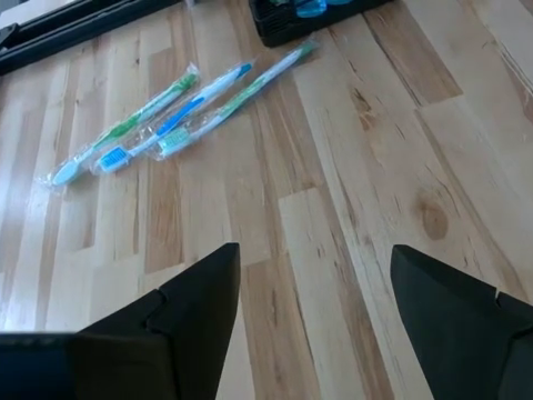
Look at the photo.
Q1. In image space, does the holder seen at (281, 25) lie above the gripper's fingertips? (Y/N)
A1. Y.

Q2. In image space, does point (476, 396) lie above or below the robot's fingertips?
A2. In the shot, point (476, 396) is below the robot's fingertips.

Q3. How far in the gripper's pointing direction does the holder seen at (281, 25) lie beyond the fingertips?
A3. Along the gripper's pointing direction, the holder seen at (281, 25) lies ahead of the fingertips by 32.0 centimeters.

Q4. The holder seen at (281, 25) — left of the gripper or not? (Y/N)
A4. Y

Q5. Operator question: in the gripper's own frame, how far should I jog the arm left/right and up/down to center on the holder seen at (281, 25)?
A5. The alignment correction needed for the holder seen at (281, 25) in gripper coordinates is 2.0 centimeters to the left and 10.3 centimeters up.

